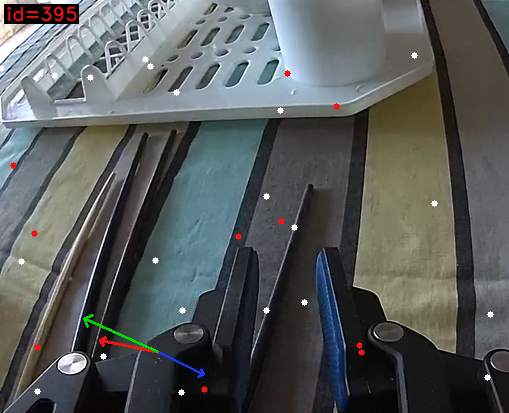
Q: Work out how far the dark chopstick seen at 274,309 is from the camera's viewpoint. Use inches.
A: 6.1 in.
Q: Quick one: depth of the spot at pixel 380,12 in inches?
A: 7.4 in.
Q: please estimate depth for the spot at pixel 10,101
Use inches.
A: 12.4 in.
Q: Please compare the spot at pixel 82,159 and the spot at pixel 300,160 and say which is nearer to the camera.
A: The spot at pixel 300,160.
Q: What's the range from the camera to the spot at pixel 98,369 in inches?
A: 3.0 in.
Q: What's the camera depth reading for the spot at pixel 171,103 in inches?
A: 9.6 in.
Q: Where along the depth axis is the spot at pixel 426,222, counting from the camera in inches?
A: 6.3 in.
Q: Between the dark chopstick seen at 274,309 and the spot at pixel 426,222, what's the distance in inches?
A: 3.1 in.
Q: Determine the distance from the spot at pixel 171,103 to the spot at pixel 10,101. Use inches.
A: 8.0 in.
